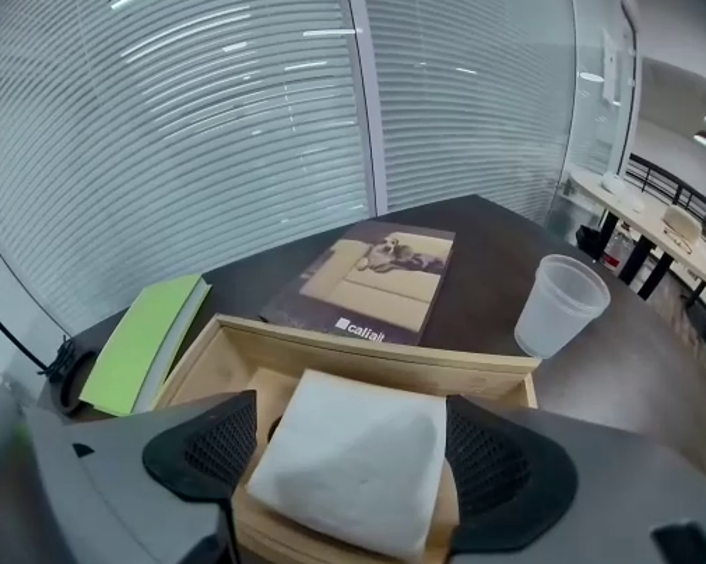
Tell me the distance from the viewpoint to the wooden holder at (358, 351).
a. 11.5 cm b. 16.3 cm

a.

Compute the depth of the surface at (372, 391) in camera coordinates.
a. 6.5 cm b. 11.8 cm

b.

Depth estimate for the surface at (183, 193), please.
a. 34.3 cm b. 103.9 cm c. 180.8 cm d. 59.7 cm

a.

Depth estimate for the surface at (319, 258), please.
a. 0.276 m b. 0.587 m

a.

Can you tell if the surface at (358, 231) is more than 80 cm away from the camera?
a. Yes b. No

b.

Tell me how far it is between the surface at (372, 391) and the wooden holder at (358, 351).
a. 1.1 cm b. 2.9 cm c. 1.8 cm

b.

